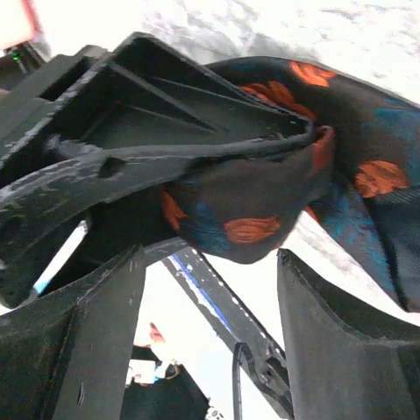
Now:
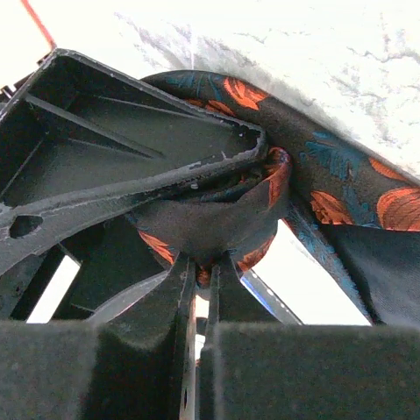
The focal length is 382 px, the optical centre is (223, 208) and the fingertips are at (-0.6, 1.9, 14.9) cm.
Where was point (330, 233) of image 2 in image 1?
[371, 205]
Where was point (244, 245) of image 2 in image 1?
[284, 210]
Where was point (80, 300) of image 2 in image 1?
[92, 254]
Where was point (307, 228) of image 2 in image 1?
[341, 207]
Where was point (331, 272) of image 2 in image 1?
[361, 248]
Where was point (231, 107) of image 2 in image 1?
[294, 87]
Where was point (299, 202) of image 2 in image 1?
[343, 177]
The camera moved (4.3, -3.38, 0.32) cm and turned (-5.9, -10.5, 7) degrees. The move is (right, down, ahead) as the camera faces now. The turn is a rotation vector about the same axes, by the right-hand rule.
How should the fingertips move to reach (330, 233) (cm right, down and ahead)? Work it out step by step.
Same point in image 1: (371, 205)
Lens distortion: small
Without the rotation = (371, 205) rotated by (5.9, 10.5, -7) degrees = (456, 139)
Parallax in x = 456 - 330 = 126 px
Pixels from centre = 456 - 223 = 233 px
Depth = (focal length * move right - pixels from centre * move ahead) / parallax = (382 * 4.3 - 233 * 0.32) / 126 = (1642.6 - 74.56) / 126 = 1568.04 / 126 = 12.4 cm
Right of the camera = (x - centre x) * depth / focal length = (330 - 223) * 12.4 / 382 = 3.5 cm
Down from the camera = (y - centre y) * depth / focal length = (233 - 208) * 12.4 / 382 = 0.8 cm
From the fingertips = (right, down, depth) - fingertips = (3.5, 0.8, 12.4) - (-0.6, 1.9, 14.9) = (4.1, -1.1, -2.5) cm
Is that point where the fingertips would close? no
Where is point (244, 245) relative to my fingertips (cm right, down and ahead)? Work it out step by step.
Same point in image 1: (284, 210)
Lens distortion: small
Without the rotation = (284, 210) rotated by (5.9, 10.5, -7) degrees = (357, 157)
Parallax in x = 357 - 244 = 113 px
Pixels from centre = 357 - 223 = 134 px
Depth = (focal length * move right - pixels from centre * move ahead) / parallax = (382 * 4.3 - 134 * 0.32) / 113 = (1642.6 - 42.88) / 113 = 1599.72 / 113 = 14.2 cm
Right of the camera = (x - centre x) * depth / focal length = (244 - 223) * 14.2 / 382 = 0.8 cm
Down from the camera = (y - centre y) * depth / focal length = (245 - 208) * 14.2 / 382 = 1.4 cm
From the fingertips = (right, down, depth) - fingertips = (0.8, 1.4, 14.2) - (-0.6, 1.9, 14.9) = (1.4, -0.5, -0.7) cm
Is that point where the fingertips would close? yes
